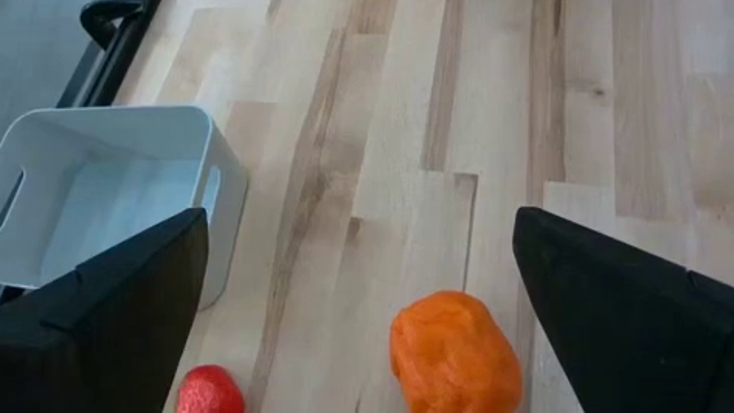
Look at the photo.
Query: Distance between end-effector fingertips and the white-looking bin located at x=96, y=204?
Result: Approximately 399 millimeters
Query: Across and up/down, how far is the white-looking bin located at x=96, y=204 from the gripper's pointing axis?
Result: Left by 209 millimeters; down by 152 millimeters
